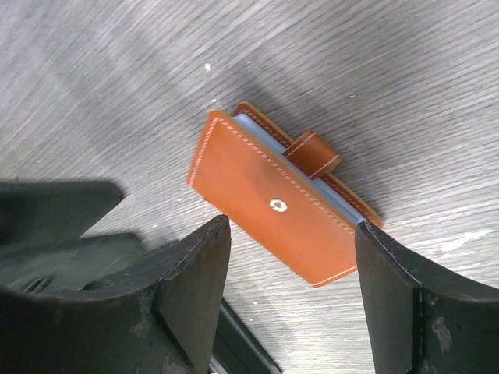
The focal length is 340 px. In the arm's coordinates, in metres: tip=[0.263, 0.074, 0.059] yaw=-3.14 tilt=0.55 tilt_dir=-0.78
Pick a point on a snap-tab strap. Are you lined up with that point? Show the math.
Snap-tab strap: pixel (309, 152)
Going straight down, the gripper lands at: (307, 206)
Gap right in the image ≈ -0.005 m
Gap up in the image ≈ 0.022 m
Image right, in the arm's axes = (cos(yaw), sin(yaw)) = (cos(-3.14), sin(-3.14)) = (-1.000, -0.002)
Image up, in the arm's axes = (-sin(yaw), cos(yaw)) = (0.002, -1.000)
Move = gap right × image right + gap up × image up = -0.005 × (-1.000, -0.002) + 0.022 × (0.002, -1.000) = (0.005, -0.022) m
Target = tip + move = (0.263, 0.074) + (0.005, -0.022) = (0.268, 0.052) m
Length of the move = √(0.005² + (-0.022)²) = 0.023 m
Lined up (within 0.02 m)? 0.023 ≥ 0.02, so no
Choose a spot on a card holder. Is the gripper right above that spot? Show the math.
Card holder: pixel (275, 188)
Going straight down, the gripper lands at: (307, 206)
Gap right in the image ≈ -0.017 m
Gap up in the image ≈ 0.006 m
Image right, in the arm's axes = (cos(yaw), sin(yaw)) = (cos(-3.14), sin(-3.14)) = (-1.000, -0.002)
Image up, in the arm's axes = (-sin(yaw), cos(yaw)) = (0.002, -1.000)
Move = gap right × image right + gap up × image up = -0.017 × (-1.000, -0.002) + 0.006 × (0.002, -1.000) = (0.017, -0.006) m
Target = tip + move = (0.263, 0.074) + (0.017, -0.006) = (0.280, 0.068) m
Length of the move = √(0.017² + (-0.006)²) = 0.018 m
Lined up (within 0.02 m)? 0.018 < 0.02, so yes
